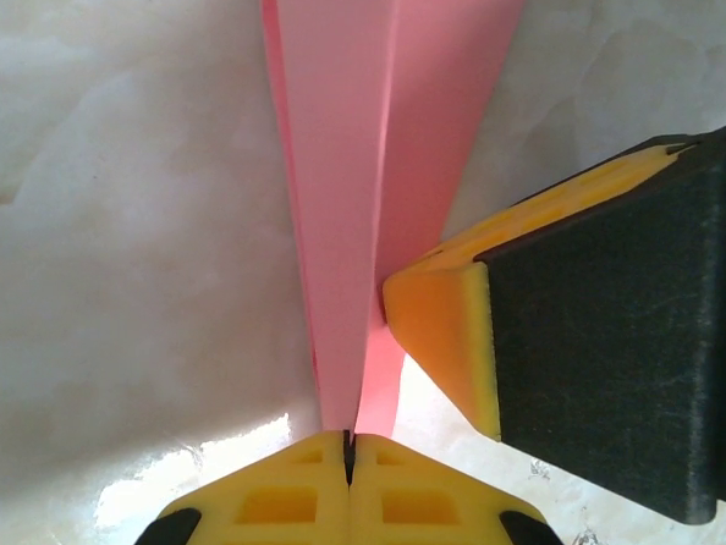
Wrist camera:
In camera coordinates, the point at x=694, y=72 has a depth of 15 cm.
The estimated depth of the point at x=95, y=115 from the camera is 9 cm.
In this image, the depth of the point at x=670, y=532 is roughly 18 cm.
